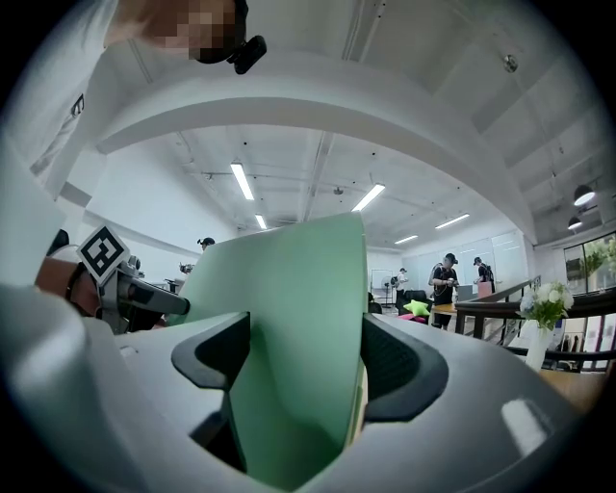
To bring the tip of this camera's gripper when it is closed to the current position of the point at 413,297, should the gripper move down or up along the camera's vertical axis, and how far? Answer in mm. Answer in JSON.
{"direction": "down", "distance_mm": 800}

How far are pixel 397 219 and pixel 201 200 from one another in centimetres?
681.7

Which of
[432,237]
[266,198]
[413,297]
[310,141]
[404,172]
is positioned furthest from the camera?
[432,237]

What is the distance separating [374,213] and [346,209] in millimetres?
1161

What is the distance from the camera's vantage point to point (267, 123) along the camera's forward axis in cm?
84.6

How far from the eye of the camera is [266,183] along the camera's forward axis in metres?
3.547

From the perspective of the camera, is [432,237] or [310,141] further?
[432,237]

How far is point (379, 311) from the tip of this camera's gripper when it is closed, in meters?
1.836

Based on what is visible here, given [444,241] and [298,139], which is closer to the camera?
[298,139]

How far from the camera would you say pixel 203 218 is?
355.4 cm

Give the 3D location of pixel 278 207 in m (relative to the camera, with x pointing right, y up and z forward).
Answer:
(-1.003, 1.158, 4.767)

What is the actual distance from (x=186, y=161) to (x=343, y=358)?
3.734m

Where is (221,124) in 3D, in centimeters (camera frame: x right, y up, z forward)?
(-64.6, 87.5, 81.3)

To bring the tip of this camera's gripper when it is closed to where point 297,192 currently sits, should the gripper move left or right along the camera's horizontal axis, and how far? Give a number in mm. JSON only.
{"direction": "left", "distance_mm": 285}

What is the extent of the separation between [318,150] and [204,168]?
2446mm

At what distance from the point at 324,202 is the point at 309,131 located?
2689 millimetres

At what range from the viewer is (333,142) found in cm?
225.2

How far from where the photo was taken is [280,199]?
4.309m

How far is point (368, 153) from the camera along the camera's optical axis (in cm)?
263.8

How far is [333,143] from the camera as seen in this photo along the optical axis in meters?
2.271

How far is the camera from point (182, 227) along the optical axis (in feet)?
9.079

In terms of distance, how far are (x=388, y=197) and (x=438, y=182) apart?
1.508m

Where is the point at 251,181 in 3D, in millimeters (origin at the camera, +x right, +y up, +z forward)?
(-1462, 1557, 3457)

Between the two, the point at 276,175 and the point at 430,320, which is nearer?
the point at 430,320

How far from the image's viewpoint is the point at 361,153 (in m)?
2.655

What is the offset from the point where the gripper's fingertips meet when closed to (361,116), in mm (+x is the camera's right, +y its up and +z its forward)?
(353, 871, 642)

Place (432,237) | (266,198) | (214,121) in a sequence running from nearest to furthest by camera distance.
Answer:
(214,121)
(266,198)
(432,237)
